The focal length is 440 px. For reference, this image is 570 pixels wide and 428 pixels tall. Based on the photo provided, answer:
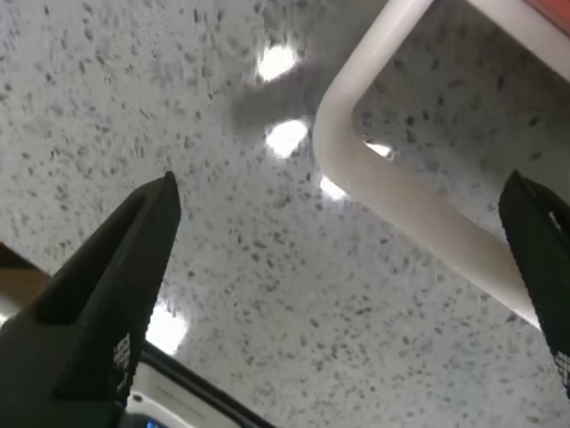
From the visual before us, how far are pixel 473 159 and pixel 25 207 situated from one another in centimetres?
18.5

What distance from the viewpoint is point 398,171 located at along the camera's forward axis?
143 millimetres

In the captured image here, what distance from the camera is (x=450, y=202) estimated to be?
14.4 cm

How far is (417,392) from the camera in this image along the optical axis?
7.67 inches

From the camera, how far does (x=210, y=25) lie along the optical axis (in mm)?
135

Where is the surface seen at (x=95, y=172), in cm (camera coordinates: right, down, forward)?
(-7.5, -1.6, 17.7)

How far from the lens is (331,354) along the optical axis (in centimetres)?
19.6

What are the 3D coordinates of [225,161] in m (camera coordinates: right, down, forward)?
(-0.021, -0.019, 0.159)

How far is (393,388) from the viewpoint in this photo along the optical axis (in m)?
0.198

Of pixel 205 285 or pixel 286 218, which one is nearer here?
pixel 286 218

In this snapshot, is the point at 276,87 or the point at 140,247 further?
the point at 276,87

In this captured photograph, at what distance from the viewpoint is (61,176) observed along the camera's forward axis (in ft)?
0.601

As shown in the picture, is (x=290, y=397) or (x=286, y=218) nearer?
(x=286, y=218)

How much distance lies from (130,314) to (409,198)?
92 millimetres

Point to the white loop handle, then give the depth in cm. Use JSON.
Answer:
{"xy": [417, 221], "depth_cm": 14.4}

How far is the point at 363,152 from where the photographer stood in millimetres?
140

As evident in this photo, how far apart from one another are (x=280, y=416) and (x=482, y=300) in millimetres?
127
